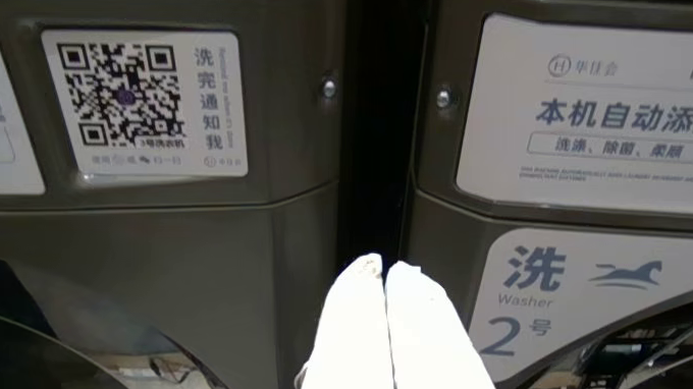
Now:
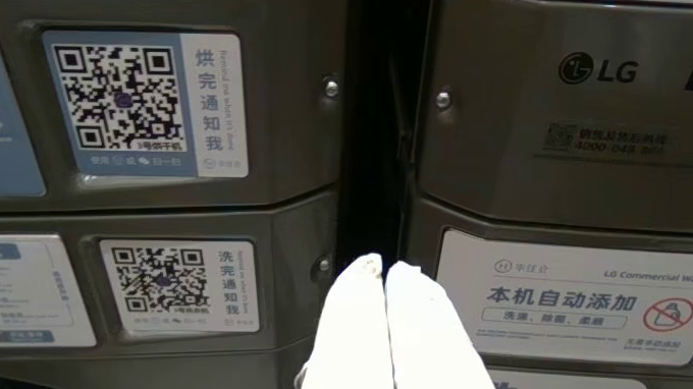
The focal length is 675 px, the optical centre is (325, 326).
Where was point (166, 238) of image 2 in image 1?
[126, 27]
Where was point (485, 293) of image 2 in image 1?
[534, 110]
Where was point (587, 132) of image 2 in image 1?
out of view
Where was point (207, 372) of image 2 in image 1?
[185, 238]
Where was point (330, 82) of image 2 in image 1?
out of view
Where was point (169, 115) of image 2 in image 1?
out of view
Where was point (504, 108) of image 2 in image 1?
out of view
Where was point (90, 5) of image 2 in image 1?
out of view
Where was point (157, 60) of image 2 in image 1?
out of view
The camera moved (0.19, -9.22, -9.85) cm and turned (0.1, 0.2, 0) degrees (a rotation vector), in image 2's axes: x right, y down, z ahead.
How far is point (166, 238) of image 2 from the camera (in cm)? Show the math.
Same point in image 1: (126, 27)
Lens distortion: small
Without the rotation = (126, 27) rotated by (-0.1, -0.2, 0) degrees = (124, 28)
Shift in y = 28 − 238 = -210 px
Pixels from centre = 28 − 326 = -298 px
Depth = (focal length × move down − pixels from centre × move ahead) / shift = (675 × (-9.22) − (-298) × (-9.85)) / (-210) = (-6223.5 − 2935.3) / (-210) = -9158.8 / (-210) = 43.6 cm
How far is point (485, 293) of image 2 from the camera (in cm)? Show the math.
Same point in image 1: (534, 110)
Lens distortion: small
Without the rotation = (534, 110) rotated by (-0.1, -0.2, 0) degrees = (531, 112)
Shift in y = 112 − 293 = -181 px
Pixels from centre = 112 − 326 = -214 px
Depth = (focal length × move down − pixels from centre × move ahead) / shift = (675 × (-9.22) − (-214) × (-9.85)) / (-181) = (-6223.5 − 2107.9) / (-181) = -8331.4 / (-181) = 46.0 cm
